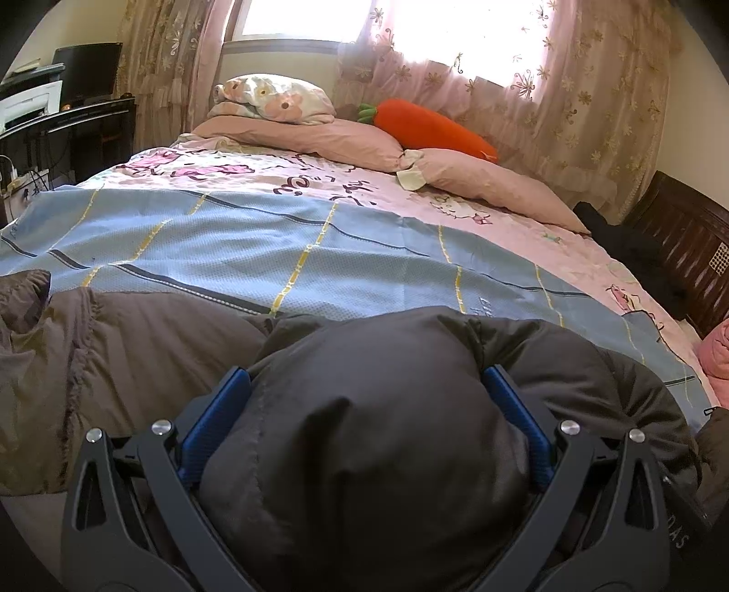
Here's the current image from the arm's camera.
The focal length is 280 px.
Prompt: How far off is the blue striped blanket seen at (274, 255) from whoever took this picture? Report lengths in millimeters. Answer in JSON.
Response: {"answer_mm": 227}

